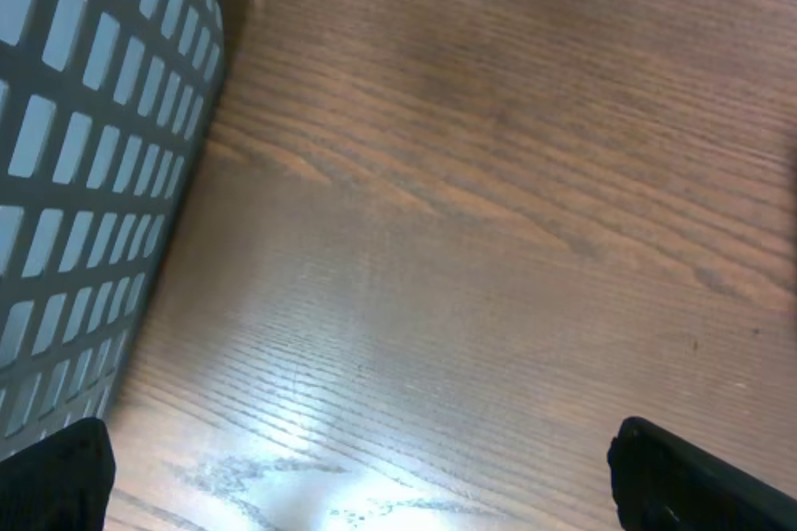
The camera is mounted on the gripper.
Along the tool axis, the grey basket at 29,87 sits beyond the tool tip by 9.6 centimeters.
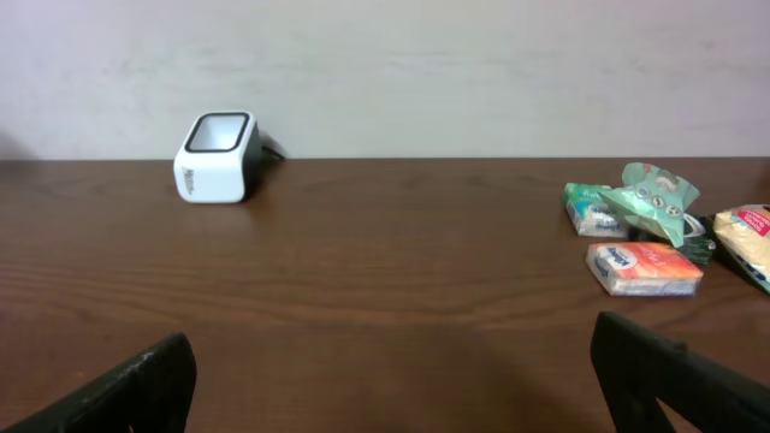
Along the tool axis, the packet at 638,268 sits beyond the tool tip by 21.2 centimeters.
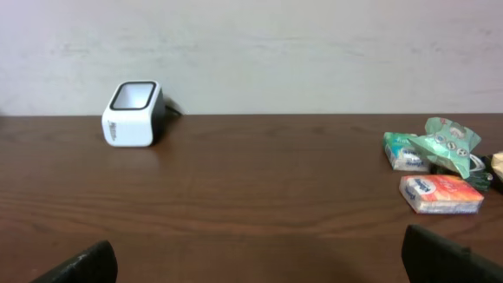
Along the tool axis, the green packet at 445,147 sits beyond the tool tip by 26.6 centimeters.
